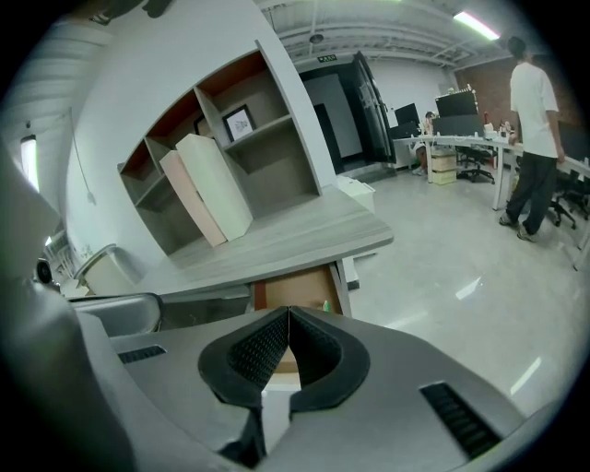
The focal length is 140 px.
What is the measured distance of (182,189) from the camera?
34.3 centimetres

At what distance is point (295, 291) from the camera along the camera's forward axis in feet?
1.10

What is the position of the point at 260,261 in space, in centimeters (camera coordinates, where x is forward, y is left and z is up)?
(26.1, 6.5, -4.5)

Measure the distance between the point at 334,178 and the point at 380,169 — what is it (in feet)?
9.41

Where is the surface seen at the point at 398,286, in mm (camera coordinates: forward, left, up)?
(777, -696, -323)

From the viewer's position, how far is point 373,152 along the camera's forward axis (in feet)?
8.36

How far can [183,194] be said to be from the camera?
35.0cm

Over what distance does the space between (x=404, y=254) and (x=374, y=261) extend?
0.25 meters

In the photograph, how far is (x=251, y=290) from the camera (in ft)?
1.03

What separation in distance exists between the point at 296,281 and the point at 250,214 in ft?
1.04

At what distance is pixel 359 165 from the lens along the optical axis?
2675 mm

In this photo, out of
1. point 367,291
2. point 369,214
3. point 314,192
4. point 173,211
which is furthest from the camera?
point 367,291

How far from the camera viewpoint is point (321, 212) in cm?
34.9

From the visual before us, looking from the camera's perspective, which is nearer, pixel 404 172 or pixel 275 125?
pixel 275 125

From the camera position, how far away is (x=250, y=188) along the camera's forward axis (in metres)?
0.58

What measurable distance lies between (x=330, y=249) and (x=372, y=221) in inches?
3.87

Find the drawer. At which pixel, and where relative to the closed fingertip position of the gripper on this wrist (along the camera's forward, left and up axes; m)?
(300, 288), offset (0.231, -0.021, -0.073)

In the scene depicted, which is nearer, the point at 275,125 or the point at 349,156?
the point at 275,125
